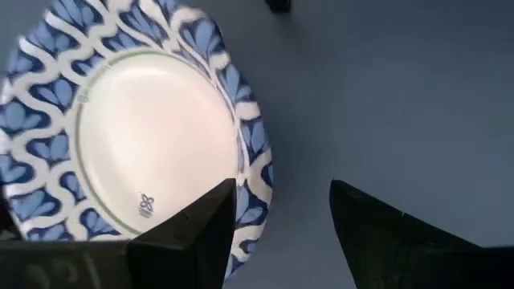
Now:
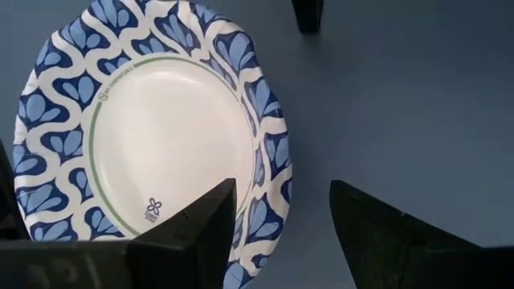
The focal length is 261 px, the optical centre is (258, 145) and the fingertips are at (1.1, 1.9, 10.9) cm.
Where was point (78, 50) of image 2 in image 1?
[48, 53]
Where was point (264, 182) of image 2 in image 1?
[244, 168]
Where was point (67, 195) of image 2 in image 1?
[59, 199]
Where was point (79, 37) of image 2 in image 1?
[46, 40]
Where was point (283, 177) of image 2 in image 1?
[262, 161]
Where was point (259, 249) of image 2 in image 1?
[246, 235]
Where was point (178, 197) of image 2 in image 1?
[170, 191]
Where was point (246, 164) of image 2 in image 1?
[229, 154]
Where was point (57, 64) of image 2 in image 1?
[30, 70]
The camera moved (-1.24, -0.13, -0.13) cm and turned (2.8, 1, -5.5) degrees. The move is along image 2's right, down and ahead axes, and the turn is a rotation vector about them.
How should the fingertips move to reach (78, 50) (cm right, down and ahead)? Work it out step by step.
In image 1: (48, 53)
Lens distortion: small
Without the rotation = (48, 53) rotated by (-2.8, -1, 5.5) degrees = (53, 46)
Parallax in x = 53 - 78 = -25 px
Pixels from centre = 53 - 258 = -205 px
Depth = (focal length * move right - pixels from centre * move ahead) / parallax = (261 * (-1.24) - (-205) * (-0.13)) / (-25) = (-323.64 - 26.65) / (-25) = -350.29 / (-25) = 14.0 cm
Right of the camera ~ -9.8 cm
Down from the camera ~ -5.2 cm
Offset = (right, down, depth) - fingertips = (-9.8, -5.2, 14.0) - (1.1, 1.9, 10.9) = (-10.9, -7.1, 3.1) cm
Is that point where the fingertips would close? no
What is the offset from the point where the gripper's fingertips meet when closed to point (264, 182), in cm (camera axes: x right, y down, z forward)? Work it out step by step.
In image 1: (244, 168)
Lens distortion: small
Without the rotation = (244, 168) rotated by (-2.8, -1, 5.5) degrees = (237, 179)
Parallax in x = 237 - 264 = -27 px
Pixels from centre = 237 - 258 = -21 px
Depth = (focal length * move right - pixels from centre * move ahead) / parallax = (261 * (-1.24) - (-21) * (-0.13)) / (-27) = (-323.64 - 2.73) / (-27) = -326.37 / (-27) = 12.1 cm
Right of the camera = (x - centre x) * depth / focal length = (264 - 258) * 12.1 / 261 = 0.3 cm
Down from the camera = (y - centre y) * depth / focal length = (182 - 145) * 12.1 / 261 = 1.7 cm
Offset = (right, down, depth) - fingertips = (0.3, 1.7, 12.1) - (1.1, 1.9, 10.9) = (-0.8, -0.2, 1.2) cm
Is that point where the fingertips would close? maybe
